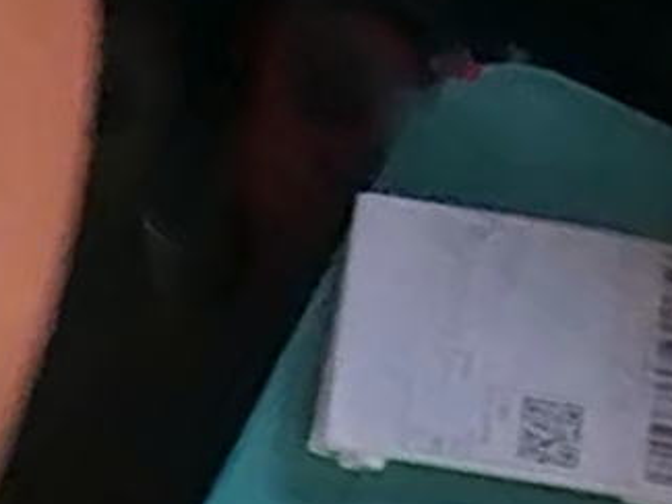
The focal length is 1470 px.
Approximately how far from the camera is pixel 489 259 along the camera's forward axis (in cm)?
57.7

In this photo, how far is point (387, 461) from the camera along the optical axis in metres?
0.56

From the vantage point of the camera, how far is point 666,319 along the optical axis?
0.58m

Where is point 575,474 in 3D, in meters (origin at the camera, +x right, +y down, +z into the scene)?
(0.090, 0.084, 0.567)

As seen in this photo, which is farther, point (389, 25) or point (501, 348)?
point (389, 25)

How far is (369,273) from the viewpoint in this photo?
569 mm

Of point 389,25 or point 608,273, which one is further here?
point 389,25

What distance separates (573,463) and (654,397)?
0.134ft

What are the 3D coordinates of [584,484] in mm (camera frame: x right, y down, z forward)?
(94, 88, 567)

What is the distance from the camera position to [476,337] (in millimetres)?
570

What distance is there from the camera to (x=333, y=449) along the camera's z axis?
0.56 m

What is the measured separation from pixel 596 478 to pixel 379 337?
0.321 ft

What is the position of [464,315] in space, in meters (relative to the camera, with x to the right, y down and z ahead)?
(0.049, 0.024, 0.570)

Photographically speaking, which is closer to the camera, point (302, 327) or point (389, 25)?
point (302, 327)

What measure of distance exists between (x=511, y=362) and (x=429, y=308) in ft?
0.12

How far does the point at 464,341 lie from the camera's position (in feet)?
1.87

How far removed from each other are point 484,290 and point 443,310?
0.059 ft

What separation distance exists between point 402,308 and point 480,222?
0.153 ft

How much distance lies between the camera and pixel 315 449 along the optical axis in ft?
1.83

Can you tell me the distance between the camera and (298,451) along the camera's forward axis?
22.21 inches

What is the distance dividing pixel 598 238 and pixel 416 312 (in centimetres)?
7.9
